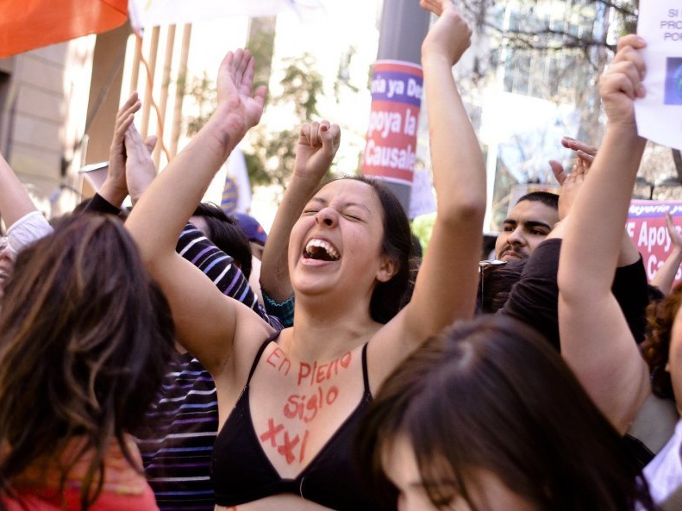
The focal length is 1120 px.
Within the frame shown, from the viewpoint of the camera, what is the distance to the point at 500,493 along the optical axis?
1587mm

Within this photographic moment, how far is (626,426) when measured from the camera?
2.55 m

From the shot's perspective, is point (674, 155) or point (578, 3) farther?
point (578, 3)

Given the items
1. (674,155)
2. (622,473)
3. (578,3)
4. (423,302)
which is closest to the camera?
(622,473)

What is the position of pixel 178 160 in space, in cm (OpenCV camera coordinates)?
(-42, -25, 289)

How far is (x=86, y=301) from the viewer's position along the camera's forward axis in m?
1.91

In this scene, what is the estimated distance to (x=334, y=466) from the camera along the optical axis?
8.57ft

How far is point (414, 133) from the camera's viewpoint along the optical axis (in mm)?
6401

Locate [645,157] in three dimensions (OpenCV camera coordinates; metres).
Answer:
(4.93, -1.59, 18.07)

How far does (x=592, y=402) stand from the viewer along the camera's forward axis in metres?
1.70

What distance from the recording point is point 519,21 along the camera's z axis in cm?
1326

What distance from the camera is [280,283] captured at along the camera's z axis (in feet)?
12.7

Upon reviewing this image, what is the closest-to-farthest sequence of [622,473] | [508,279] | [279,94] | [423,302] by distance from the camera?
1. [622,473]
2. [423,302]
3. [508,279]
4. [279,94]

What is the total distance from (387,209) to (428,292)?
0.58 metres

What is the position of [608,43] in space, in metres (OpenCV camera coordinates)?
(2.67, -2.12, 11.13)

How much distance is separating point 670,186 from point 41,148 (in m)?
10.3

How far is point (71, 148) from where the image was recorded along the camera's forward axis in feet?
61.3

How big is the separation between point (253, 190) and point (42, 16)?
21.6 m

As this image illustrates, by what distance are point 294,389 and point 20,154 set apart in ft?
51.1

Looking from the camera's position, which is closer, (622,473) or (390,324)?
(622,473)

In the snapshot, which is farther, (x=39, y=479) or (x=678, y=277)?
(x=678, y=277)

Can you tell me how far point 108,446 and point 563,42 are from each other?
33.1 ft

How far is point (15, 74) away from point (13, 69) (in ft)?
0.31
